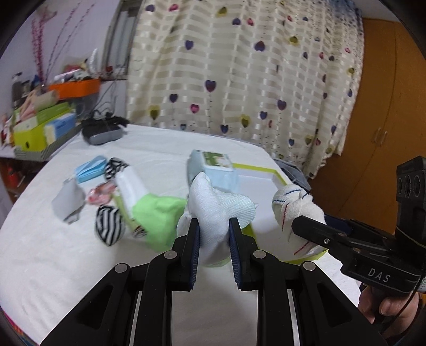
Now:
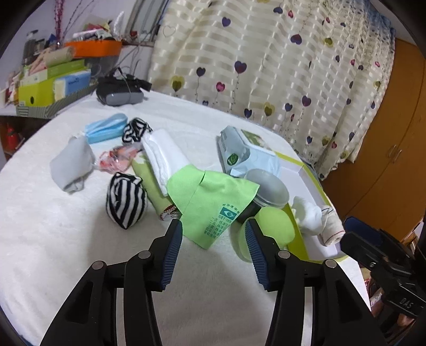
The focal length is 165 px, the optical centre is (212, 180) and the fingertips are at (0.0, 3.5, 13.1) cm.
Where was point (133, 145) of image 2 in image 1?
[112, 181]
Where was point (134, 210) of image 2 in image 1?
[114, 232]
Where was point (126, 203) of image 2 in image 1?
[108, 227]
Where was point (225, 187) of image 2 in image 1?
[176, 208]
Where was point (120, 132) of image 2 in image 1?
[102, 171]
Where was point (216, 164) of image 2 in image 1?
[184, 186]
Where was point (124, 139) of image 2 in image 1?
[105, 176]
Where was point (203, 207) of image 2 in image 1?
[161, 225]
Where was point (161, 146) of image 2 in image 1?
[129, 181]
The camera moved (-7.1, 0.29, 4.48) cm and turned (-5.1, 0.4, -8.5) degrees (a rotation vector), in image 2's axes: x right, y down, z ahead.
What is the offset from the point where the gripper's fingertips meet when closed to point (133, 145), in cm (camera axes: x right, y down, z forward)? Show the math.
In image 1: (112, 181)
Lens distortion: too large to triangulate
Depth by eye ≈ 21.5 cm
Right of the camera ≈ -11.4 cm
Down from the camera ≈ -5.1 cm
From the fingertips = (right, down, depth) - fingertips = (-11.4, -5.1, 21.5) - (0.0, 3.5, 13.1) = (-11.4, -8.6, 8.4) cm
If I closed now, would that point be between the fingertips? no
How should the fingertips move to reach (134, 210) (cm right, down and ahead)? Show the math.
In image 1: (114, 232)
Lens distortion: too large to triangulate
Depth by eye ≈ 16.5 cm
Right of the camera ≈ -8.6 cm
Down from the camera ≈ 3.4 cm
From the fingertips = (right, down, depth) - fingertips = (-8.6, 3.4, 16.5) - (0.0, 3.5, 13.1) = (-8.6, -0.1, 3.4) cm
If I closed now, would that point be between the fingertips? no
